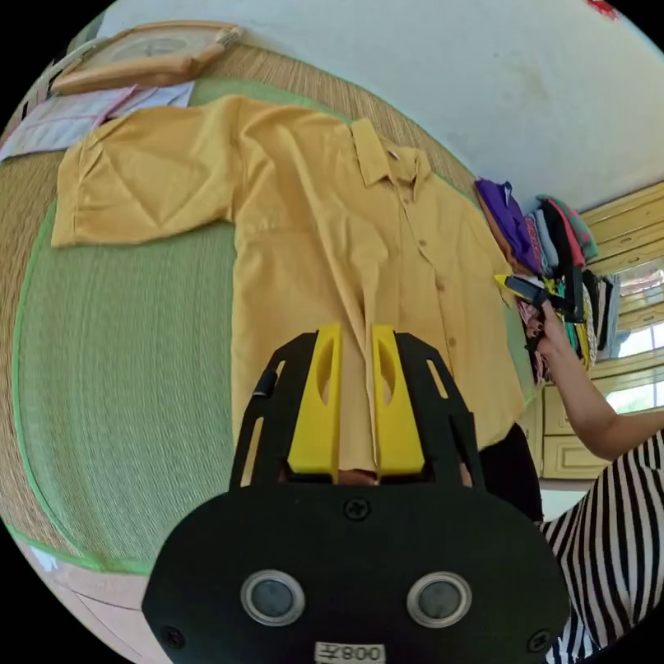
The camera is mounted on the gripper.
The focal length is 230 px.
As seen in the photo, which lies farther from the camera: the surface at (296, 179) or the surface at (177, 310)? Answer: Seen from the camera, of the surface at (296, 179) and the surface at (177, 310) the further one is the surface at (296, 179).
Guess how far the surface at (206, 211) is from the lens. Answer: The distance between the lens and the surface at (206, 211) is 211 mm.
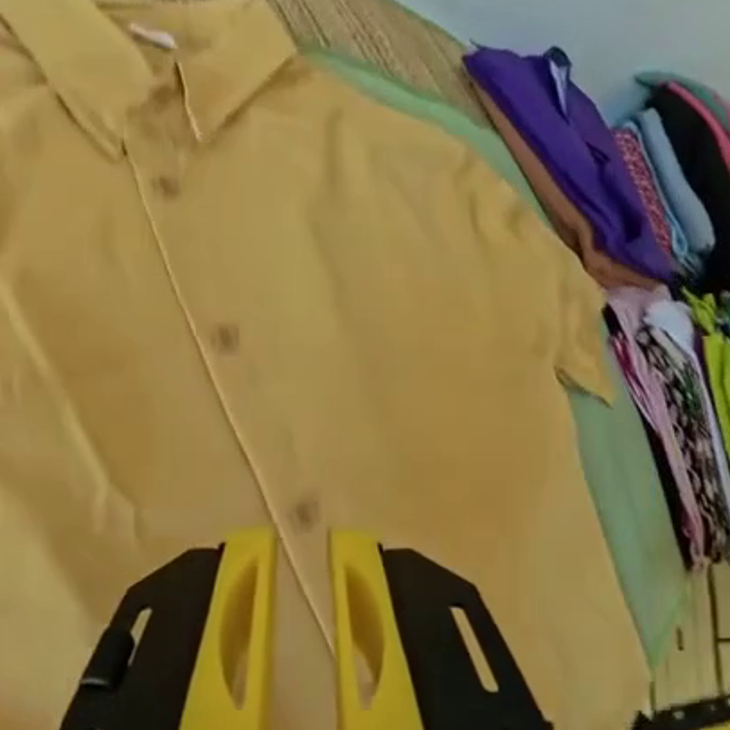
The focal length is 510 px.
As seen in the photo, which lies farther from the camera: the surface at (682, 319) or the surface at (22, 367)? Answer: Seen from the camera, of the surface at (682, 319) and the surface at (22, 367) the further one is the surface at (682, 319).
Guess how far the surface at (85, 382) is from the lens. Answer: The distance between the lens and the surface at (85, 382) is 204 mm.
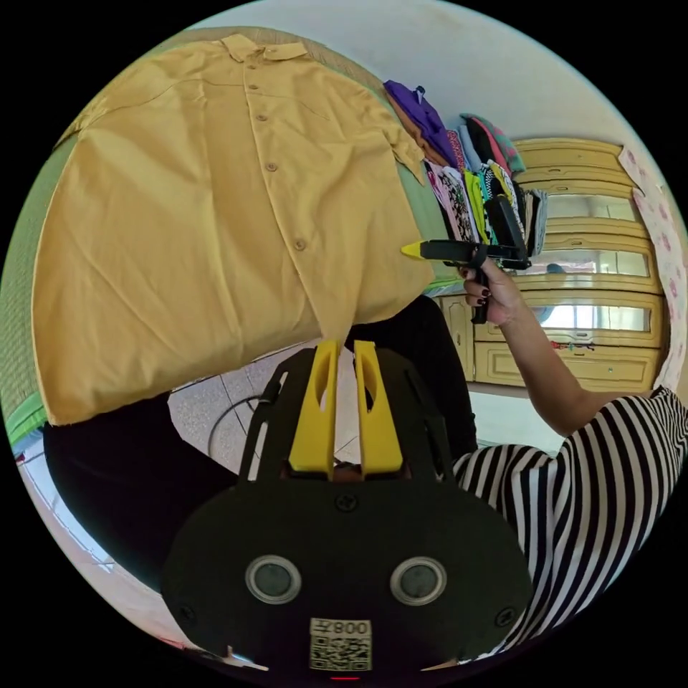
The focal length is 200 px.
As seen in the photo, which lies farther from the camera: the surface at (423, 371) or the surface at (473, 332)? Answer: Seen from the camera, of the surface at (423, 371) and the surface at (473, 332) the further one is the surface at (473, 332).
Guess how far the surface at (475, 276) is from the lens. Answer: The distance between the lens and the surface at (475, 276) is 248 mm.
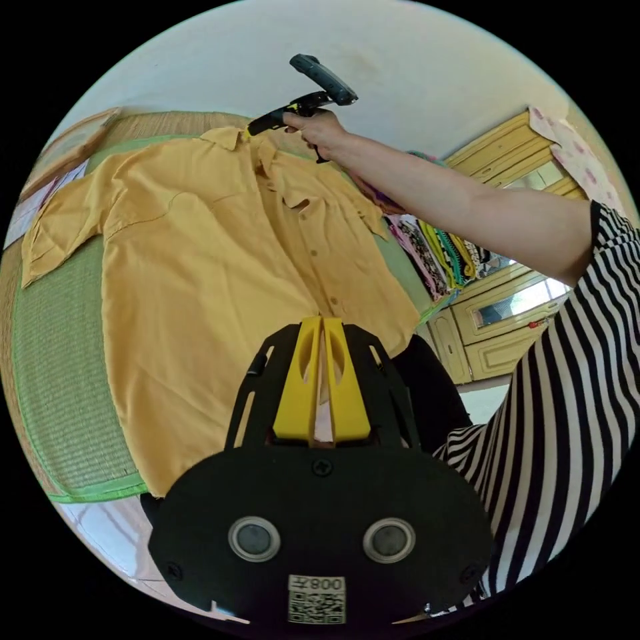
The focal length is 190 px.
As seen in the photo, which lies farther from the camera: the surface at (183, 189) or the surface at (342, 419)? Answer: Seen from the camera, of the surface at (183, 189) and the surface at (342, 419) the further one is the surface at (183, 189).
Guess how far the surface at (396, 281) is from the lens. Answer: The distance between the lens and the surface at (396, 281) is 544 mm.
